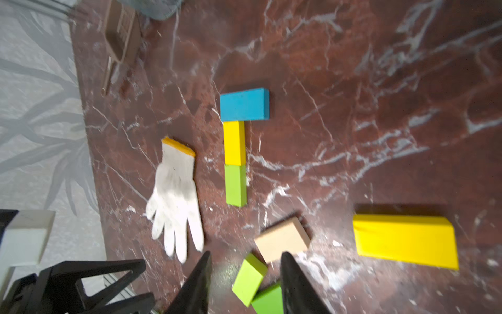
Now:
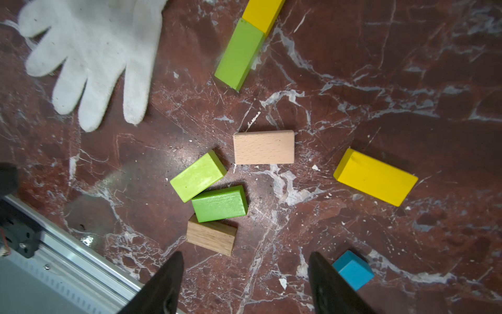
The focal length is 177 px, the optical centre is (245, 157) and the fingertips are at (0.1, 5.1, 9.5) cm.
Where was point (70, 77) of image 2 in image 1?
[168, 232]
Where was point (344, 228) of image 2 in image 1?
[420, 309]
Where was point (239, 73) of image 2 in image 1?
[238, 195]
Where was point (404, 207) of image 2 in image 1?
[486, 263]
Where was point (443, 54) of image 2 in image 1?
[380, 101]
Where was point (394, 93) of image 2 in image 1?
[361, 151]
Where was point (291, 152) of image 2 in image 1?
[304, 238]
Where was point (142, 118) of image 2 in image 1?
[203, 244]
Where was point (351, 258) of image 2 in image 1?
out of view
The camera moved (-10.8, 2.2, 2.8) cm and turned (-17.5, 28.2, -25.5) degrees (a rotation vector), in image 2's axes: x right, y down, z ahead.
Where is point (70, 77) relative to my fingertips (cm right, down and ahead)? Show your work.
In image 1: (168, 232)
Lens distortion: small
Without the rotation = (168, 232) rotated by (17.5, -28.2, 25.5) degrees = (6, 115)
Parallax in x = 6 - 70 = -64 px
Pixels from centre = 6 - 245 = -239 px
Depth = (focal length * move right - pixels from centre * move ahead) / parallax = (177 * (-10.8) - (-239) * 2.8) / (-64) = (-1911.6 - (-669.2)) / (-64) = -1242.4 / (-64) = 19.4 cm
Right of the camera: about -19.2 cm
Down from the camera: about -8.3 cm
Offset = (right, down, depth) - fingertips = (-19.2, -8.3, 19.4) - (0.1, 5.1, 9.5) = (-19.3, -13.4, 9.9) cm
Would the fingertips close on that exact spot? no
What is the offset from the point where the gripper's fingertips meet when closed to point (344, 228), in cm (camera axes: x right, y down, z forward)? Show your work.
In image 1: (420, 309)
Lens distortion: small
Without the rotation = (420, 309) rotated by (17.5, -28.2, 25.5) degrees = (243, 238)
Parallax in x = 243 - 344 = -101 px
Pixels from centre = 243 - 245 = -2 px
Depth = (focal length * move right - pixels from centre * move ahead) / parallax = (177 * (-10.8) - (-2) * 2.8) / (-101) = (-1911.6 - (-5.6)) / (-101) = -1906 / (-101) = 18.9 cm
Right of the camera: about 10.7 cm
Down from the camera: about 7.1 cm
Offset = (right, down, depth) - fingertips = (10.7, 7.1, 18.9) - (0.1, 5.1, 9.5) = (10.6, 2.0, 9.4) cm
Would the fingertips close on that exact spot? no
